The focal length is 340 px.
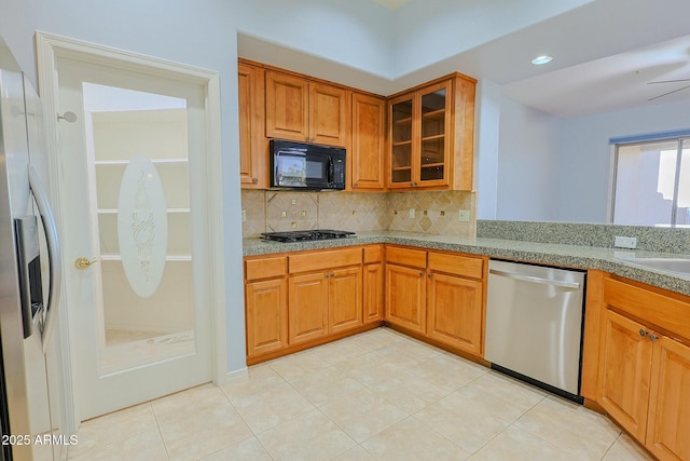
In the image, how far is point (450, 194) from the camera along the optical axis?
3.35m

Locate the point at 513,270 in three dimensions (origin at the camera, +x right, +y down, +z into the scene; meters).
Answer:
(1.14, 0.27, 2.29)

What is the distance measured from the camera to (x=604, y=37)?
7.16ft

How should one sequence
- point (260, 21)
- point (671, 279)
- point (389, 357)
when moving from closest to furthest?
point (671, 279), point (260, 21), point (389, 357)

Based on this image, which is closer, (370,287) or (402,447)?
(402,447)

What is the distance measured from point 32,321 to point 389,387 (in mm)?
1915

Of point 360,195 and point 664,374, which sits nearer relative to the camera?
point 664,374

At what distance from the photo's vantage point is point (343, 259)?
2.89 metres

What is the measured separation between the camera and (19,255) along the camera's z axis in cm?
95

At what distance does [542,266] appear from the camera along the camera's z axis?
7.07ft

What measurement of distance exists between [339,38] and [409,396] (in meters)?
2.63

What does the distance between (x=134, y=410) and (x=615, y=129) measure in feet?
21.7

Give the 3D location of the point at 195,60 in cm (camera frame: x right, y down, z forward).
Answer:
(-90, -103, 205)

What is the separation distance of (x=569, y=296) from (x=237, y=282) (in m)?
2.10

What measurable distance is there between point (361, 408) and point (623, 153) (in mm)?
5610

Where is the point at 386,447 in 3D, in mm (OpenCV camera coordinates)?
(209, 1090, 1705)

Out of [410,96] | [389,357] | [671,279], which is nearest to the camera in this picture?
[671,279]

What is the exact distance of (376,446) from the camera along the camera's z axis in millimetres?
1713

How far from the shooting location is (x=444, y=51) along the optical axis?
2.60 m

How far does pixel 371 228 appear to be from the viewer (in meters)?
3.88

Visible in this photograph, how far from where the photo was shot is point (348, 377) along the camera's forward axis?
7.84 feet

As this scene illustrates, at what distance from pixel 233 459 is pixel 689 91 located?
594 cm

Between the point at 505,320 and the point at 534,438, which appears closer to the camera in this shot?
the point at 534,438
